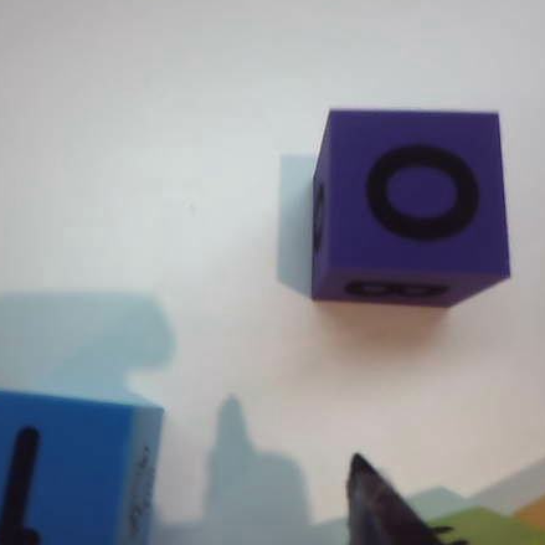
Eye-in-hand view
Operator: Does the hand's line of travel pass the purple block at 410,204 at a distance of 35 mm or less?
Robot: no
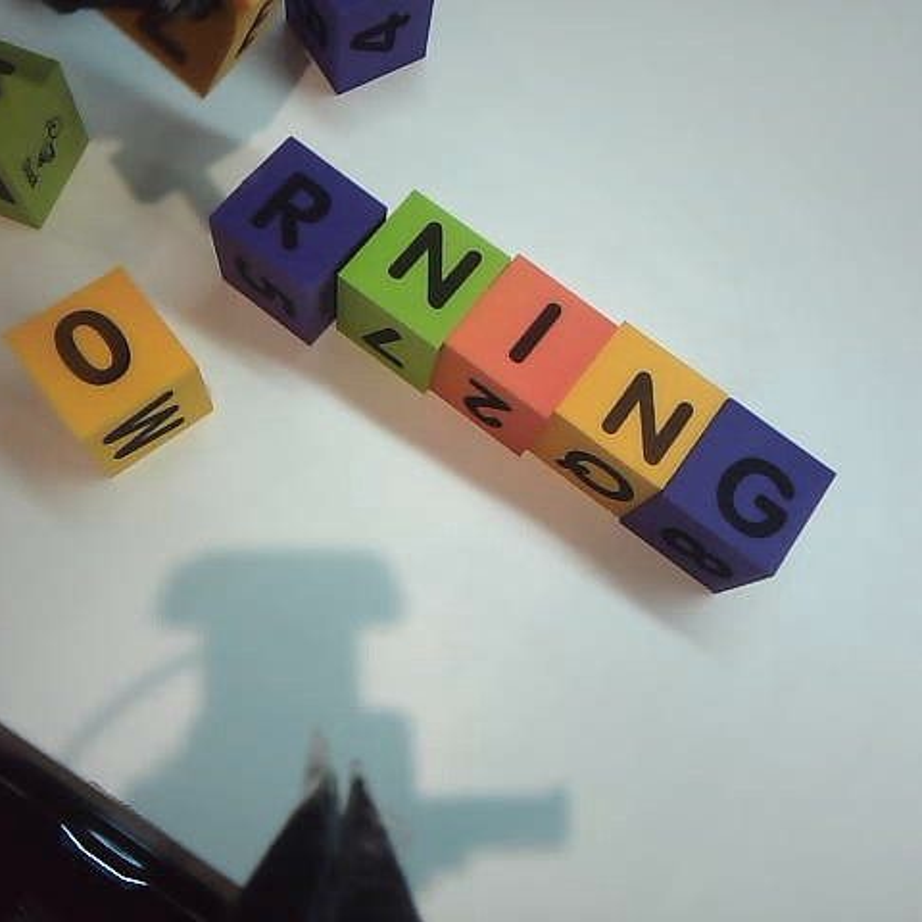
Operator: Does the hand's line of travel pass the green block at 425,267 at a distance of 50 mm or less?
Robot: yes
